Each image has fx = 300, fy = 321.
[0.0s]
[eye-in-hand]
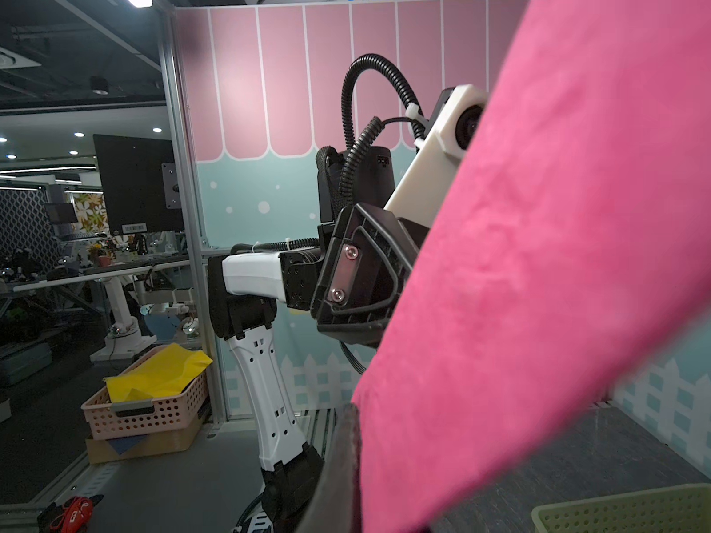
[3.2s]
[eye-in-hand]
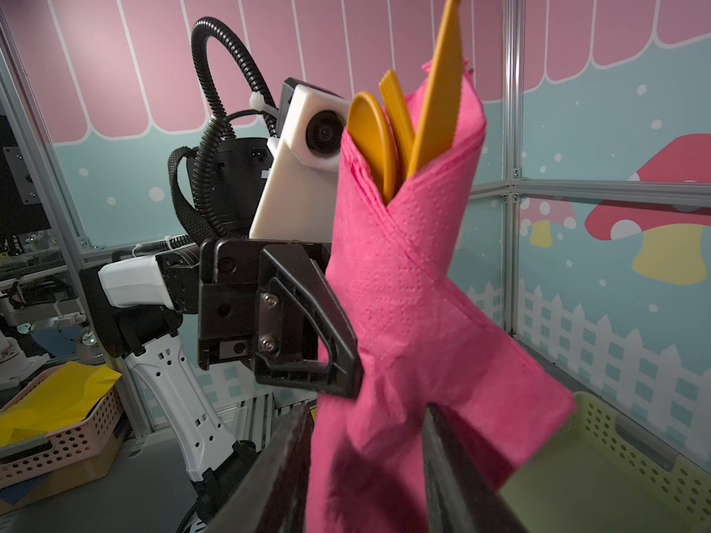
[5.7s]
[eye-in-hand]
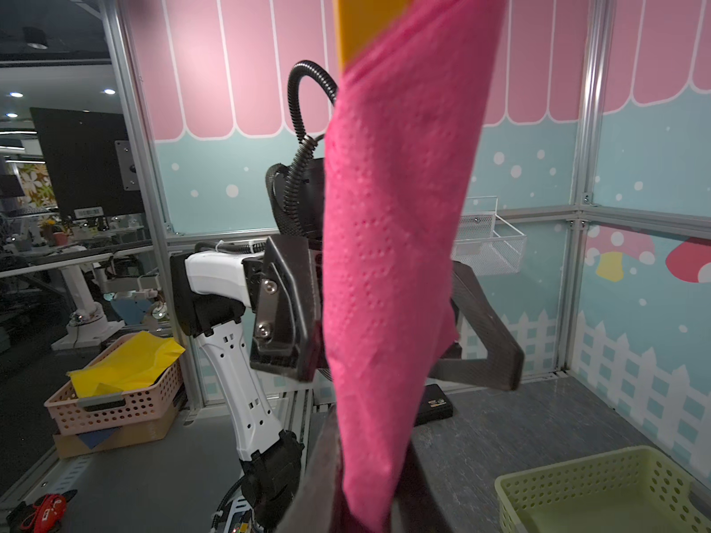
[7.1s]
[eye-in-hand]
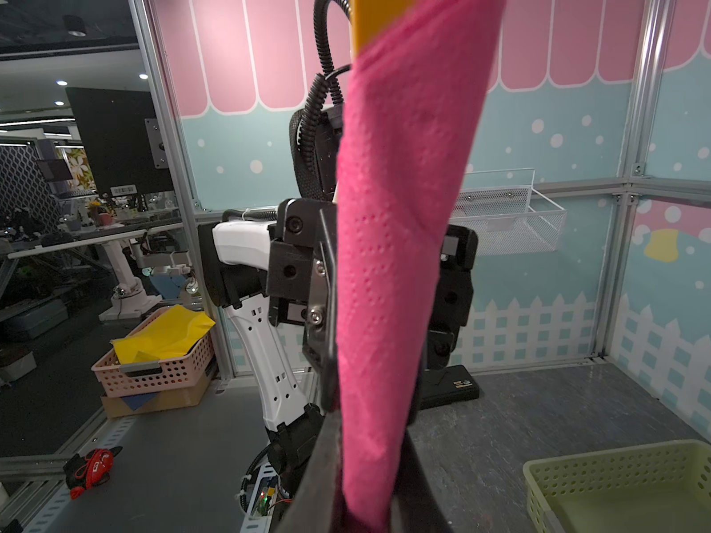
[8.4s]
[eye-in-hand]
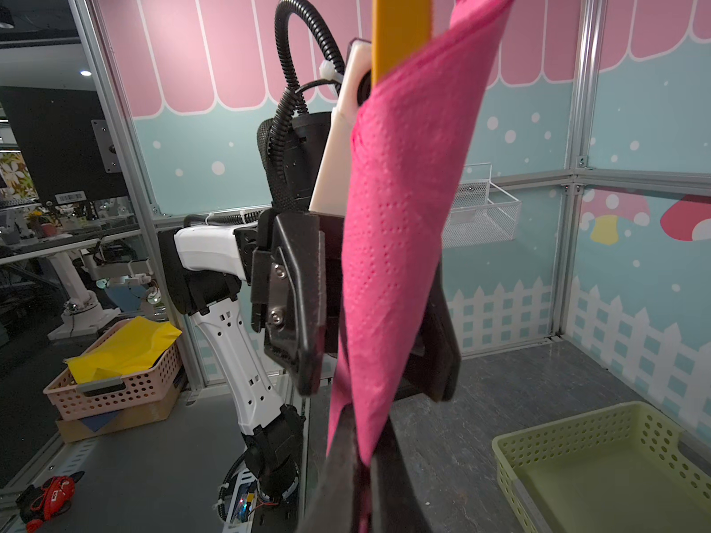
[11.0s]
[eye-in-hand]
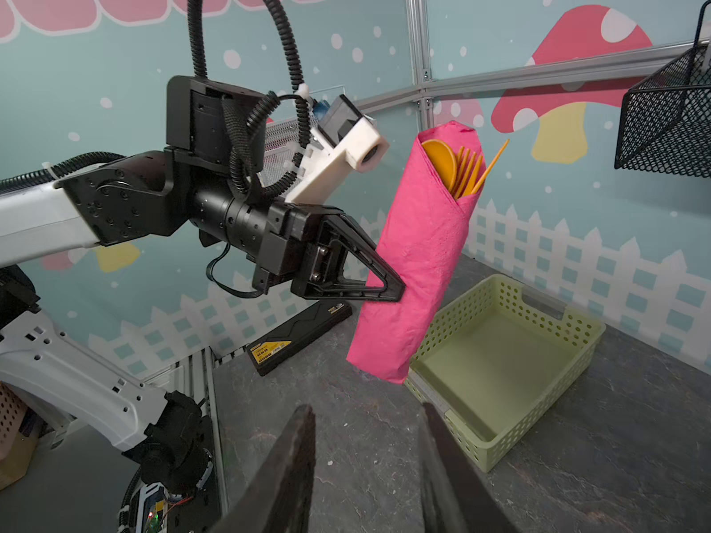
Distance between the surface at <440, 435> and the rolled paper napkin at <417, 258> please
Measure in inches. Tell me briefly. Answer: 5.9 in or so.
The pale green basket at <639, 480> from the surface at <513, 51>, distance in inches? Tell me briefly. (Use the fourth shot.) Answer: Roughly 30.1 in in a straight line.
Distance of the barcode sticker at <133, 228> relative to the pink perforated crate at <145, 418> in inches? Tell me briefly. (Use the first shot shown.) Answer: 17.2 in or so.
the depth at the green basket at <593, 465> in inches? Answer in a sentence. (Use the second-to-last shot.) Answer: It's 19.8 in away.
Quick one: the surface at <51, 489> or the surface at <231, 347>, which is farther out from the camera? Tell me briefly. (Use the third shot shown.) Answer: The surface at <51, 489>, by depth.
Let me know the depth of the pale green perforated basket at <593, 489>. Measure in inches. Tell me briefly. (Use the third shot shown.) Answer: Close to 19.4 in.
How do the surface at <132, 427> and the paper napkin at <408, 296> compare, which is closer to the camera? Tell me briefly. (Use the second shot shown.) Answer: The paper napkin at <408, 296>.
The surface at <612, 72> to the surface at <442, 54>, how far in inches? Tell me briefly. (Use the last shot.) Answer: About 15.6 in, straight-line.
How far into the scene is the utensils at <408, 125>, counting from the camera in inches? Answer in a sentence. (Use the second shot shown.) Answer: Its depth is about 3.2 in.
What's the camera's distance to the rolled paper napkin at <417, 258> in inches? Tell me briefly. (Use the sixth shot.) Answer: 8.6 in.
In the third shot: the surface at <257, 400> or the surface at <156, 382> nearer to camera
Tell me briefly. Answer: Closer: the surface at <257, 400>
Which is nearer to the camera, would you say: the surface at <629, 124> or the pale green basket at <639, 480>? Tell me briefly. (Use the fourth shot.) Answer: Going with the pale green basket at <639, 480>.
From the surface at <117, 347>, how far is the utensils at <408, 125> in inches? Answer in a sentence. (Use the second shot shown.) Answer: It comes to 18.9 in.
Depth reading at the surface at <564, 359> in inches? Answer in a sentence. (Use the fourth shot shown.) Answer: That's 32.6 in.
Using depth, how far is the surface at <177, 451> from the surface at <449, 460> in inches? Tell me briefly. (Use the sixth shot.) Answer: Around 19.3 in.
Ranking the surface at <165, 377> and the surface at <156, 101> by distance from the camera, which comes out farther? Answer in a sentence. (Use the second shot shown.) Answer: The farther one is the surface at <156, 101>.
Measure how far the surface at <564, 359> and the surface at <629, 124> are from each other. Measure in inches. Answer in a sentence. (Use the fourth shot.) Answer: They're about 22.7 in apart.
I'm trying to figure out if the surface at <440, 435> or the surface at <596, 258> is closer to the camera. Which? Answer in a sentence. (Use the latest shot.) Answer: The surface at <440, 435> is closer to the camera.
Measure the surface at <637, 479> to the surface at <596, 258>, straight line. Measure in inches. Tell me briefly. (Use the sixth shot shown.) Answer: Best guess: 13.9 in.
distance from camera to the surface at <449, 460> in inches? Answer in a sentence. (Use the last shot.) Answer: I'd estimate 2.7 in.
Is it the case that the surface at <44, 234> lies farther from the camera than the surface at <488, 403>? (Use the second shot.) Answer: Yes.
